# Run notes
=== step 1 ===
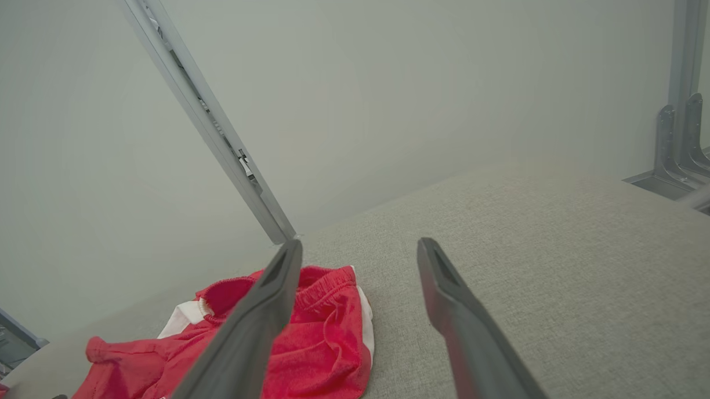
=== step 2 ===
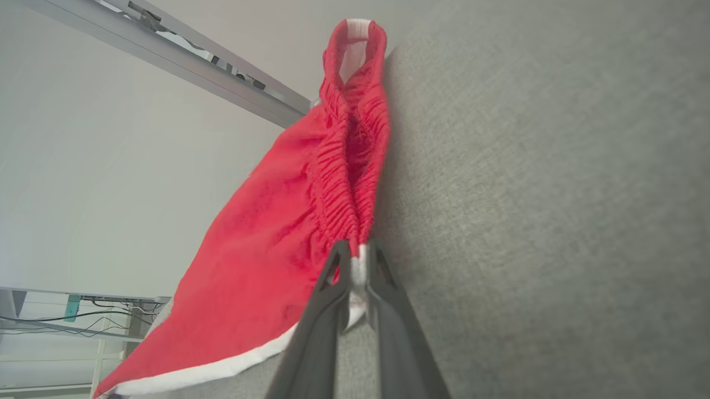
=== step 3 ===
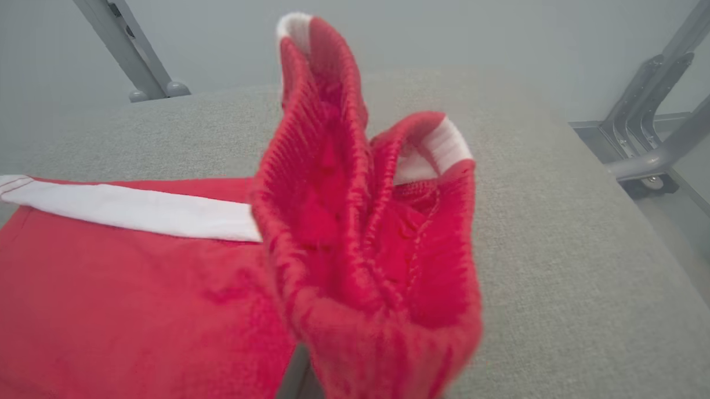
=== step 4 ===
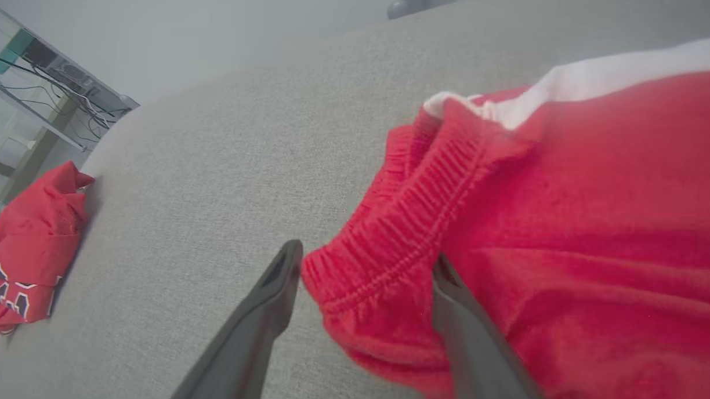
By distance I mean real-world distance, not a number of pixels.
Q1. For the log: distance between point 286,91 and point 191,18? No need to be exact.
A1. 49 centimetres

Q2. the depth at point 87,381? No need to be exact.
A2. 21 centimetres

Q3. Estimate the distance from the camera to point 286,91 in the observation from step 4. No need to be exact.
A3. 28 centimetres

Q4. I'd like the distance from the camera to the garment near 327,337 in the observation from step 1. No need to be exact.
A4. 19 centimetres

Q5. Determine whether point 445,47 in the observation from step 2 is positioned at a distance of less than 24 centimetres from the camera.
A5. Yes

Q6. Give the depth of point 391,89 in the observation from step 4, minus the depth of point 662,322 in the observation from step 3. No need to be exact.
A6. 9 centimetres

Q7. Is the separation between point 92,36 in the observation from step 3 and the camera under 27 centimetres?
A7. No

